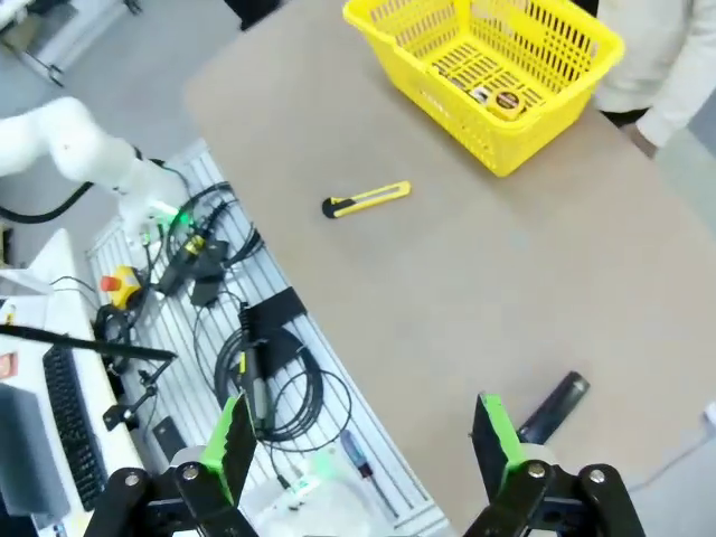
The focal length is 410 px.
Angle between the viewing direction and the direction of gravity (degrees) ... 22
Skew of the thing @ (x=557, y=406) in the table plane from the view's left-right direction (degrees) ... 44
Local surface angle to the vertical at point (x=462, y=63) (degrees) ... 89
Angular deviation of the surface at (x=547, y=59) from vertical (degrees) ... 7
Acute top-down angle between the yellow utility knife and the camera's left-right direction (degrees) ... 7
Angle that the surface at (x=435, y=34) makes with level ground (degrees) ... 82
